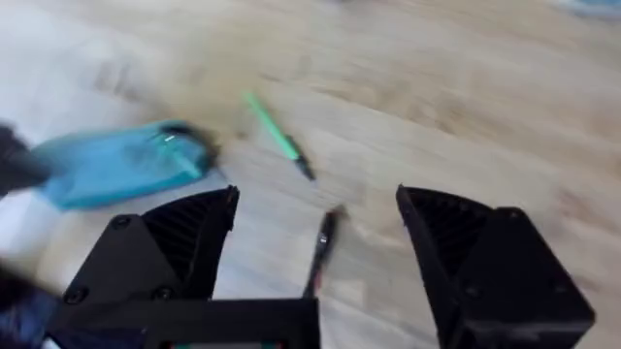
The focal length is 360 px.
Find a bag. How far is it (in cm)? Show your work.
Pixel: (115, 166)
Edge pixels: (49, 177), (205, 146)
Apparent span = √((205 - 49)² + (177 - 146)²) = 159 px
Actual span ≈ 18.4 cm
Depth = focal length × actual span / apparent span = 360 × 18.4 / 159 = 41.7 cm
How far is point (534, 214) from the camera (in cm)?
38.6
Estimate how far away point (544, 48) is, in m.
0.409
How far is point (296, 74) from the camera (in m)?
0.462
